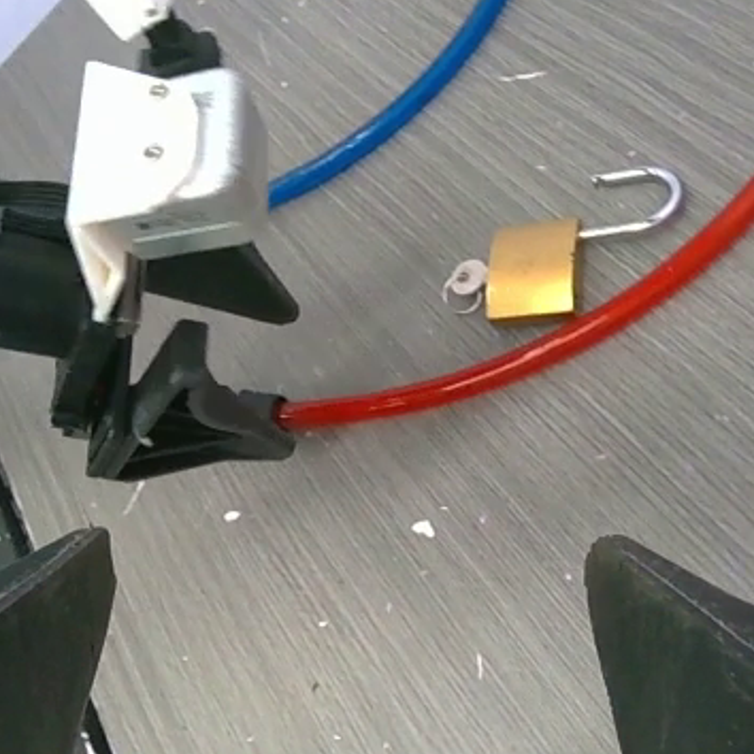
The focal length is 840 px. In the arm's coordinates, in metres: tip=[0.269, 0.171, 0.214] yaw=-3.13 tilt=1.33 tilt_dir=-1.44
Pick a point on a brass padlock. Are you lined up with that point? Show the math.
Brass padlock: at (533, 258)
Spot straight below the gripper: (584, 699)
Offset right in the image ≈ 0.002 m
Offset up in the image ≈ 0.185 m
Image right, in the arm's axes = (cos(yaw), sin(yaw)) = (cos(-3.13), sin(-3.13)) = (-1.000, -0.012)
Image up, in the arm's axes = (-sin(yaw), cos(yaw)) = (0.012, -1.000)
Move = offset right * image right + offset up * image up = 0.002 * (-1.000, -0.012) + 0.185 * (0.012, -1.000) = (0.000, -0.185) m
Goal = tip + move = (0.269, 0.171) + (0.000, -0.185) = (0.269, -0.014) m
Distance to move = sqrt(0.000^2 + (-0.185)^2) = 0.185 m
Lined up (within 0.02 m)? 0.185 >= 0.02, so no
